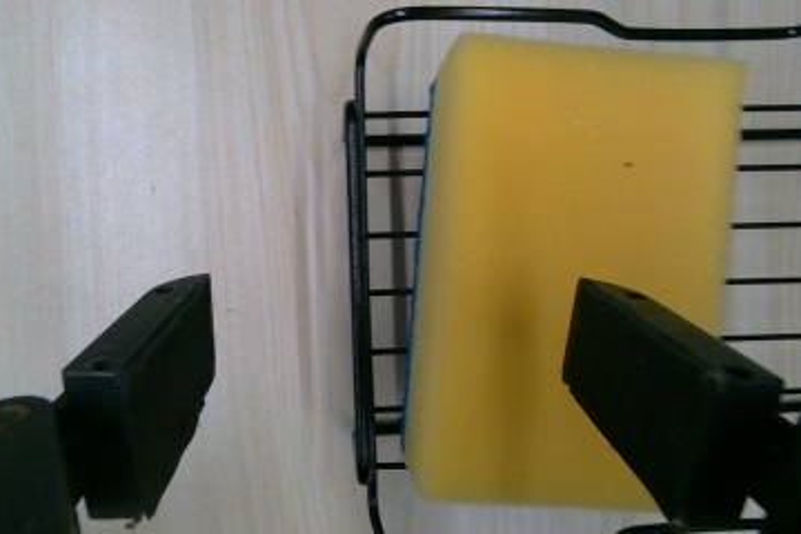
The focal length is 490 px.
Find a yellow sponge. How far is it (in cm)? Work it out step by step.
Location: (572, 268)
Opposite edges: (419, 263), (722, 290)
Size in pixels = sqrt((722 - 419)^2 + (290 - 263)^2) = 304 px
Actual size: about 7.4 cm
Distance from the camera = focal length * actual size / size in pixels = 490 * 7.4 / 304 = 11.9 cm
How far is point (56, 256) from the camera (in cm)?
17.3
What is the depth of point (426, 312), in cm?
12.5
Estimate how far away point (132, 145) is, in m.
0.173
